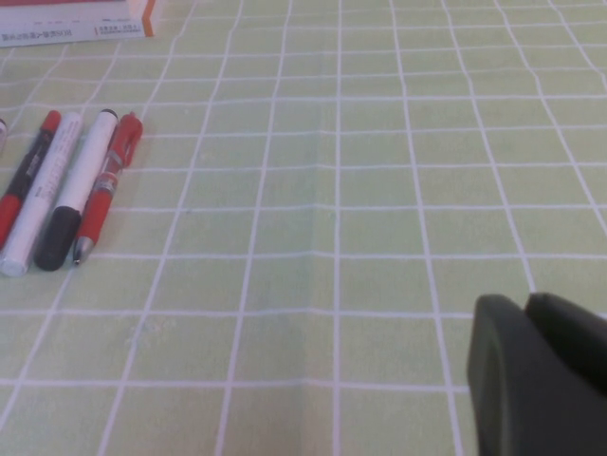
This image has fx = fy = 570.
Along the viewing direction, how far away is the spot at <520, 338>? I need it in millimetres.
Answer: ~91 millimetres
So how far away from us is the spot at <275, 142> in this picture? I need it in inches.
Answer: ~15.3 inches
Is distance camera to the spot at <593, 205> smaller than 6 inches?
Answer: No
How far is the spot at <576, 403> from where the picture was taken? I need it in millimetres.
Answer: ~71 millimetres
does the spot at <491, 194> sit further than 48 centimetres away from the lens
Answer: No
